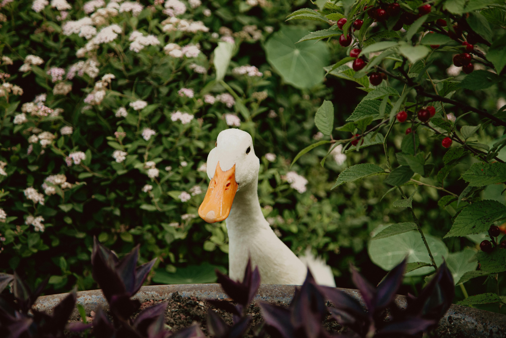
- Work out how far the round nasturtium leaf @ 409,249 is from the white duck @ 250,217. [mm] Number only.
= 231
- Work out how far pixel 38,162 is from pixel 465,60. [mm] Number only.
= 426
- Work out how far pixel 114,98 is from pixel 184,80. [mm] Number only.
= 92
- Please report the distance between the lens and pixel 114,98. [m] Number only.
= 0.484
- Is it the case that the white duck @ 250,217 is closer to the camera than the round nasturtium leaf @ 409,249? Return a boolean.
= True
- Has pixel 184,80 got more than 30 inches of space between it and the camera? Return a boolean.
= False
